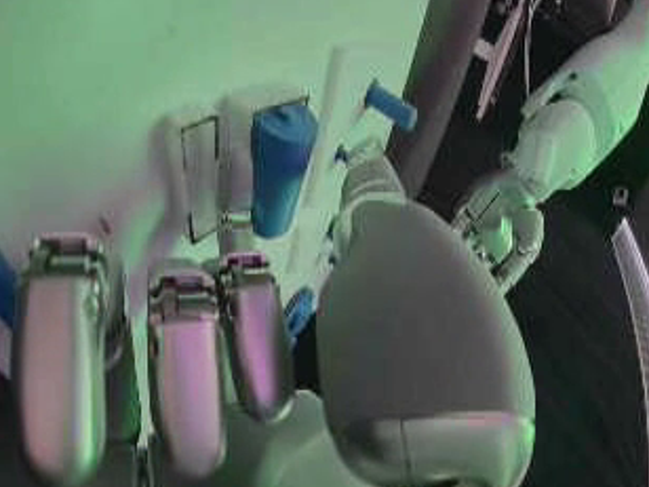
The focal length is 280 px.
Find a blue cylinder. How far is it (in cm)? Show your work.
Location: (283, 138)
Endpoints: (253, 170), (304, 170)
Apparent span = 304 − 253 = 51 px
Real span ≈ 2.5 cm
Distance from the camera = focal length × real span ÷ apparent span = 280 × 2.5 ÷ 51 = 13.7 cm
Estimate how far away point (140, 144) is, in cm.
10.8
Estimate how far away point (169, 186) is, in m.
0.130
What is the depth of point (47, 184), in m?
0.083
